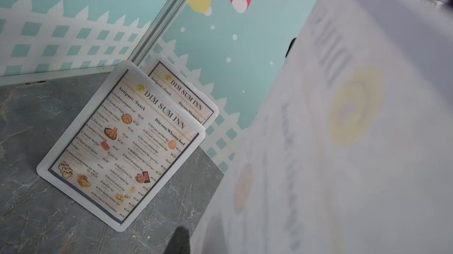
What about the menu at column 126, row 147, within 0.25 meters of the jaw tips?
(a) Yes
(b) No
b

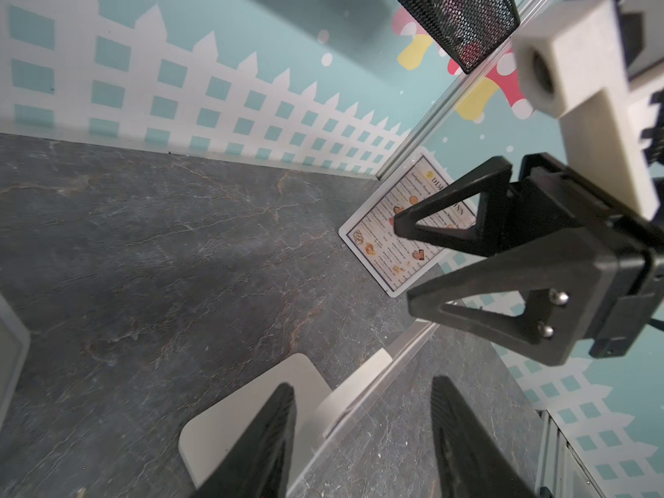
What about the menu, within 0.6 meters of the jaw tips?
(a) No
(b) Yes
b

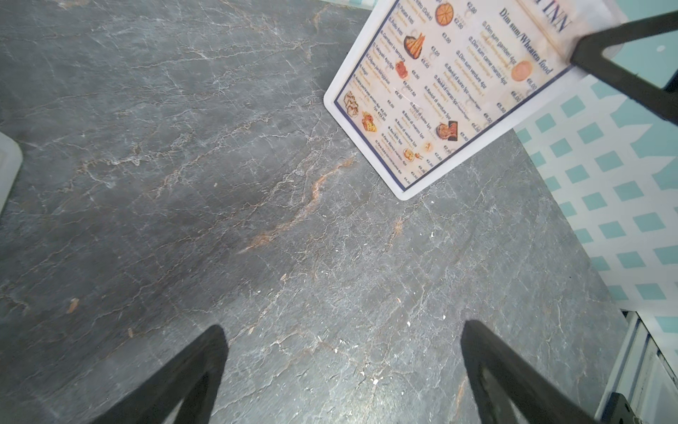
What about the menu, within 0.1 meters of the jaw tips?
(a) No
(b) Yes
a

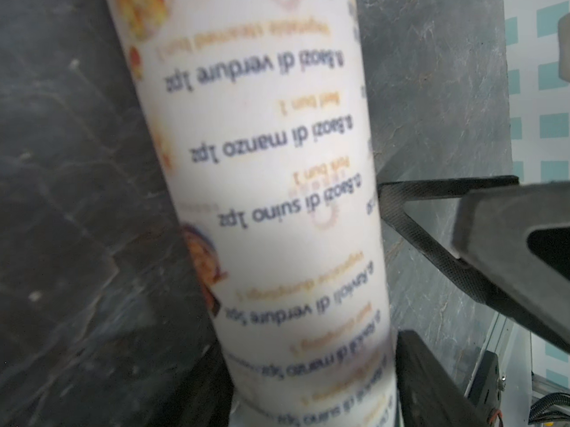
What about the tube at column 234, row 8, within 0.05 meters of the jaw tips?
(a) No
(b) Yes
a

